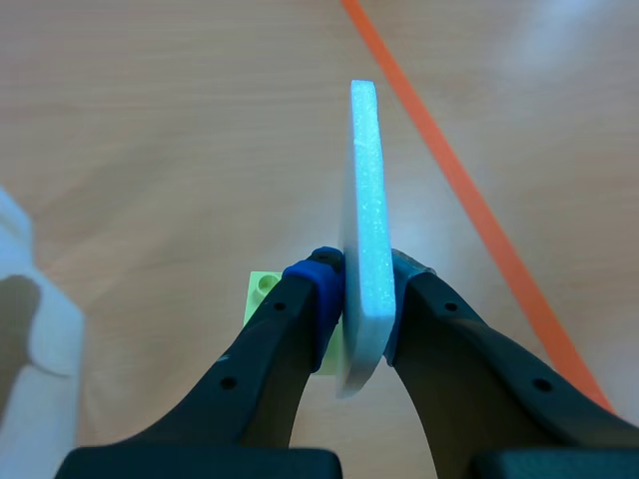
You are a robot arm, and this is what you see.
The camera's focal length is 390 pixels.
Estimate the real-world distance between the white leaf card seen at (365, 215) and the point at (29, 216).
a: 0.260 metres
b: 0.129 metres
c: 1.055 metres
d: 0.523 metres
a
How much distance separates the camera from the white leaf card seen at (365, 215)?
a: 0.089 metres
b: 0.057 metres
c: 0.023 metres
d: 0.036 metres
a
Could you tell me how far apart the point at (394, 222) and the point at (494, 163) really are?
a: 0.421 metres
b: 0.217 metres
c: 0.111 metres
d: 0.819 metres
c
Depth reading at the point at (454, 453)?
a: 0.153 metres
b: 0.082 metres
b
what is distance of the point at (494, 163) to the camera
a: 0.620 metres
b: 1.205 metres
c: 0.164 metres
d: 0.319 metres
d
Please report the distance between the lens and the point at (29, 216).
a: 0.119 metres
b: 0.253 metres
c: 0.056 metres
b
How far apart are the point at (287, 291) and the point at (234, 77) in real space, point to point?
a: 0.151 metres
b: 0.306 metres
b
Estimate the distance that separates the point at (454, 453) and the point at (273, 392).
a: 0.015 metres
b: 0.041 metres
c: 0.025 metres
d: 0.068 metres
b
